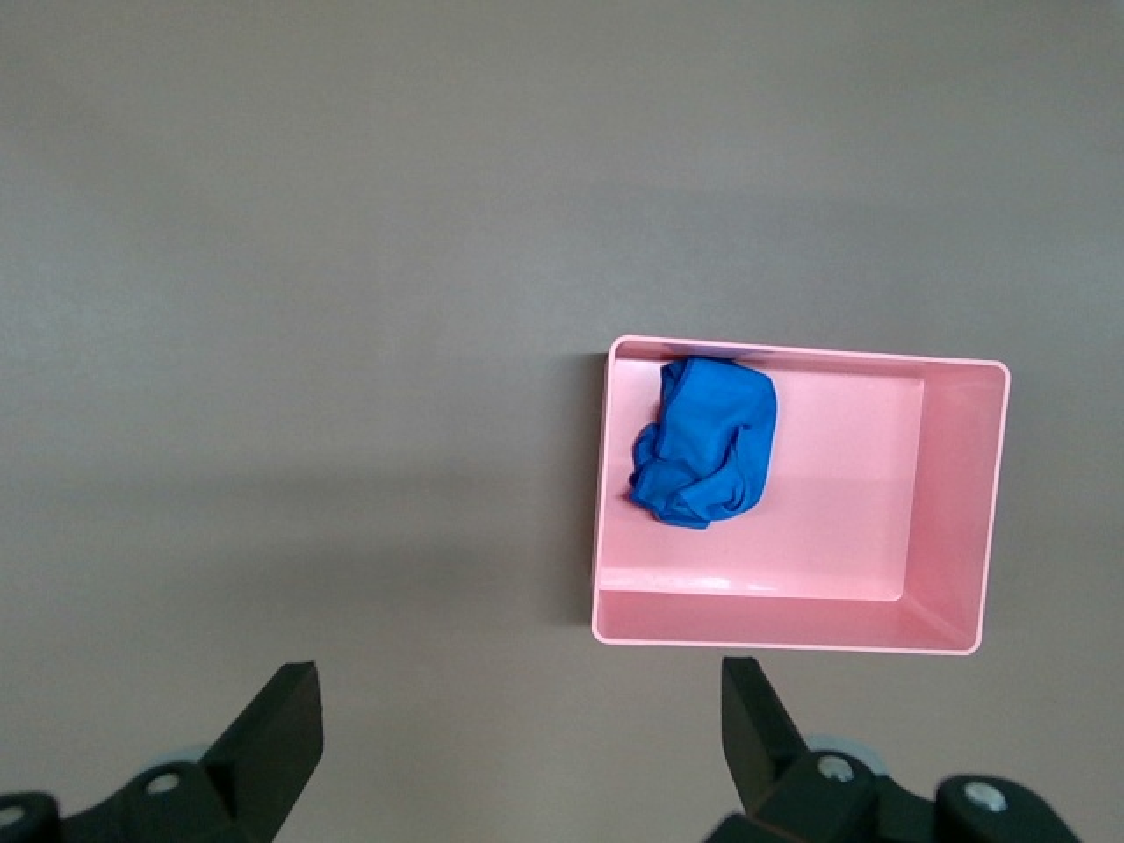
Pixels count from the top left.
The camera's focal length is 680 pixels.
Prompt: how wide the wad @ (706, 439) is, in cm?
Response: 11.5

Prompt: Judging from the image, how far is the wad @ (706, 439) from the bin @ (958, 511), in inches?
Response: 9.0

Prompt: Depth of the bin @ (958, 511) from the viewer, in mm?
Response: 587

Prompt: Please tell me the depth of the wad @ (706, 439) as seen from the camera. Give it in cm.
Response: 58.4

